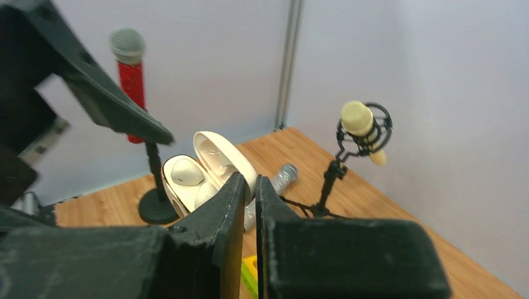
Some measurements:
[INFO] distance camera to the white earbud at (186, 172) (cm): 14.5
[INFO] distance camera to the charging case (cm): 15.1
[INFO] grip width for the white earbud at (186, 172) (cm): 1.8
